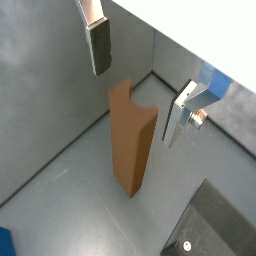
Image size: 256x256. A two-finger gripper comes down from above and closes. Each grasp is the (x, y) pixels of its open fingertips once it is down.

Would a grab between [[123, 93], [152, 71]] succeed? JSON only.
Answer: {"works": false, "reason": "finger_hits_object"}

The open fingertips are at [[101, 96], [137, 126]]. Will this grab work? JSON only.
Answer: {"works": false, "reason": "finger_hits_object"}

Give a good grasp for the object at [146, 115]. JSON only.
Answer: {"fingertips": [[104, 107], [157, 152]]}

